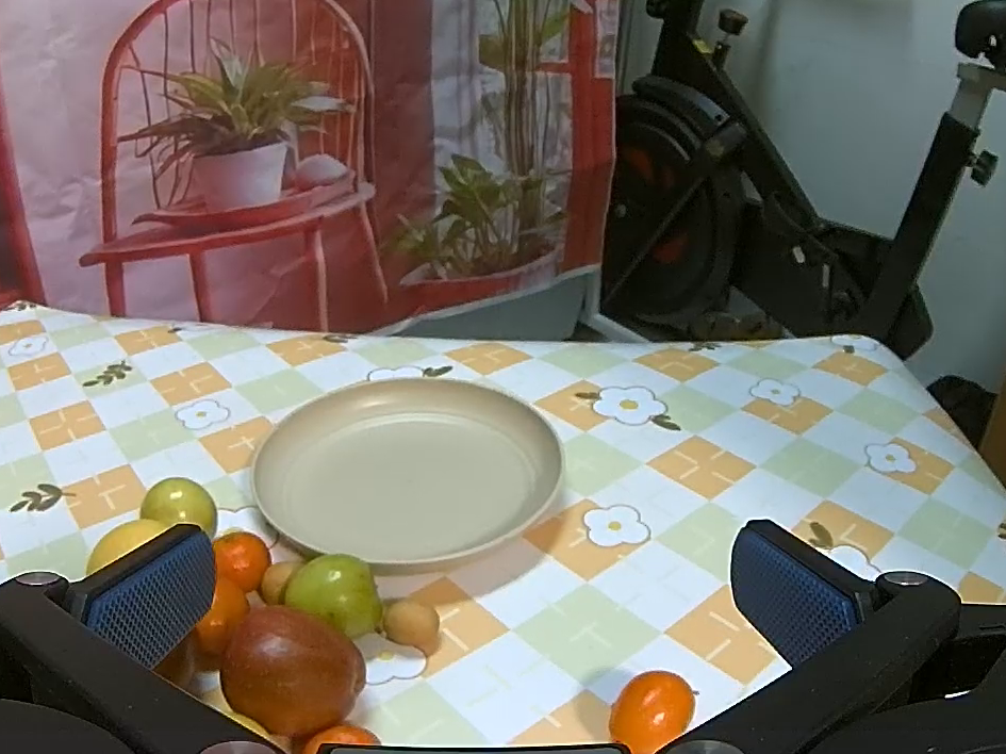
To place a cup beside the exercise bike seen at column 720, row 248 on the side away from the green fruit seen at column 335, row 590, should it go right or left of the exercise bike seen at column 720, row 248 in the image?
right

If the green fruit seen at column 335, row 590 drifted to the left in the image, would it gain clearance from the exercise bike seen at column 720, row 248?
yes

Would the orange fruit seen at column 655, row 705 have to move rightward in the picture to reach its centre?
no

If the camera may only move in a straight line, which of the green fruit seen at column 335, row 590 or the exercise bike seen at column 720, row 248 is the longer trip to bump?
the exercise bike

